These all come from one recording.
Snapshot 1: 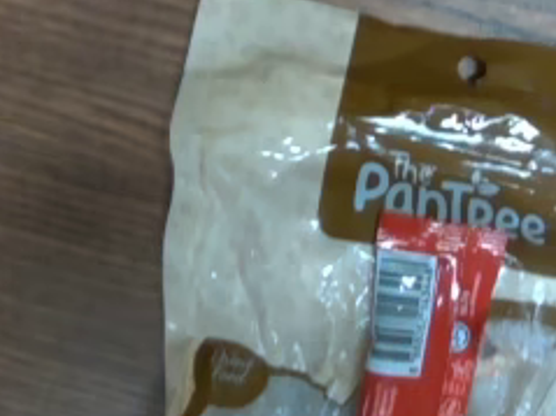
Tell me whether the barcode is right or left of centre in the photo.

right

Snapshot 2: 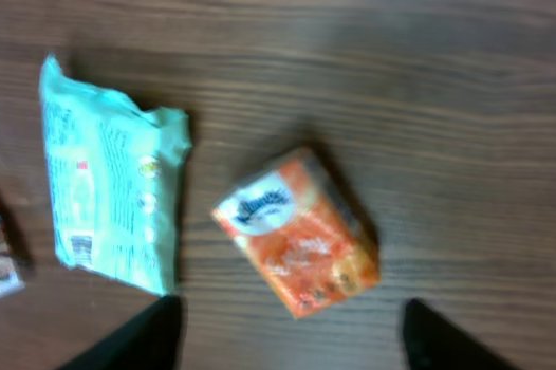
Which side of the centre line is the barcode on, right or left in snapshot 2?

left

